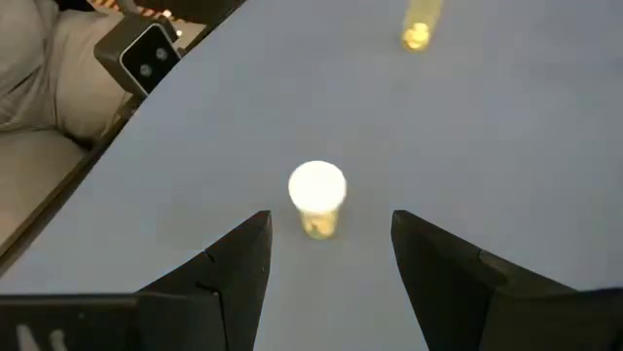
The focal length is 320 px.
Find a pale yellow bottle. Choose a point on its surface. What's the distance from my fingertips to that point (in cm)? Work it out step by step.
Where the fingertips would meet: at (340, 227), depth ≈ 10.9 cm
Pale yellow bottle: at (419, 25), depth ≈ 24.4 cm
Ahead = object depth - fingertip depth = 24.4 - 10.9 = 13.5 cm
Right of the fingertips ≈ 7.5 cm
Down from the fingertips ≈ -13.3 cm
Total distance = √(ahead² + right² + down²) = √(13.5² + 7.5² + (-13.3)²) = 20.4 cm
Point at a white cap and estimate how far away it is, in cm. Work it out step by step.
Position in the image: (316, 184)
Edge pixels: (288, 186), (346, 186)
Size in the image = 346 - 288 = 58 px
True size ≈ 2.8 cm
Distance from the camera = focal length × true size / size in the image = 320 × 2.8 / 58 = 15.4 cm
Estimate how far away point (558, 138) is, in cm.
22.1
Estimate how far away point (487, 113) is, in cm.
23.3
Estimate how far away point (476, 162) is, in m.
0.22
